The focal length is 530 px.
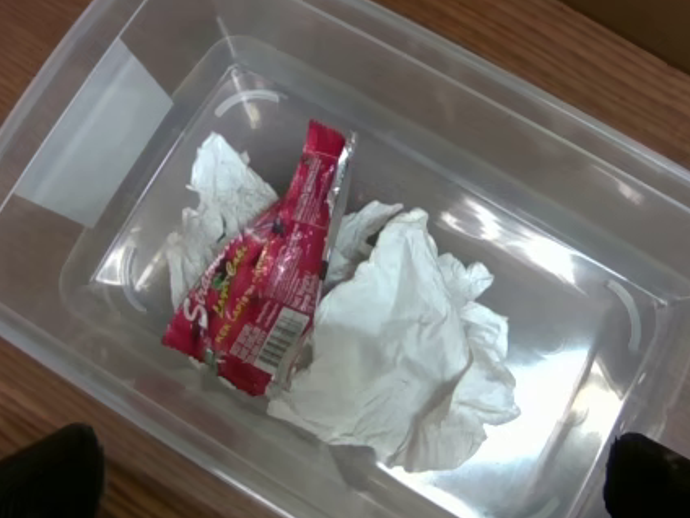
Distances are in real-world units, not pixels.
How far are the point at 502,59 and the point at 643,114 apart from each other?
0.092 m

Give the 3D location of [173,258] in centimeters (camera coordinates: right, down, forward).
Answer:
(-9.1, 0.0, 28.4)

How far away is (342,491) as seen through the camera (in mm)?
274

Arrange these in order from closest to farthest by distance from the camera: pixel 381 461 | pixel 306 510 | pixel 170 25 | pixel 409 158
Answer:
pixel 306 510 → pixel 170 25 → pixel 381 461 → pixel 409 158

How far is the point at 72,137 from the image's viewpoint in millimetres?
235

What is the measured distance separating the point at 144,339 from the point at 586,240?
9.89 inches

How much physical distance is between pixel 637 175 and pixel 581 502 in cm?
17.4

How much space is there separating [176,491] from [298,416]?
0.282 feet

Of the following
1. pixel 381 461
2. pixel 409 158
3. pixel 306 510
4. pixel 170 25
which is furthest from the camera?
pixel 409 158

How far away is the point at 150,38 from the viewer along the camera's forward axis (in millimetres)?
248

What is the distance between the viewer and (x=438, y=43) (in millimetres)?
215

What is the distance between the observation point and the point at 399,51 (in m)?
0.223

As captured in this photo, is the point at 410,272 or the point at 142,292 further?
the point at 142,292

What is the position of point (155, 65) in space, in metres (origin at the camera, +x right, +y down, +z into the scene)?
(-0.092, -0.094, 0.261)

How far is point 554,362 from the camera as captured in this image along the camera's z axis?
28.8 cm

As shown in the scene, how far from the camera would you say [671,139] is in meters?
0.313

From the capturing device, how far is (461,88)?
22.3cm

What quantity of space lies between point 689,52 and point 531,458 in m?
0.252

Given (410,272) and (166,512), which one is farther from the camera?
(166,512)

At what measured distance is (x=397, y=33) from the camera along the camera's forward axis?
8.56 inches

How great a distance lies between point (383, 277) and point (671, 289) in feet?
0.535

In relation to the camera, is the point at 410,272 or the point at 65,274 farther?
the point at 65,274

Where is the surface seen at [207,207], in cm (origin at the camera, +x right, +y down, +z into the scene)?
(-7.4, -2.8, 28.8)
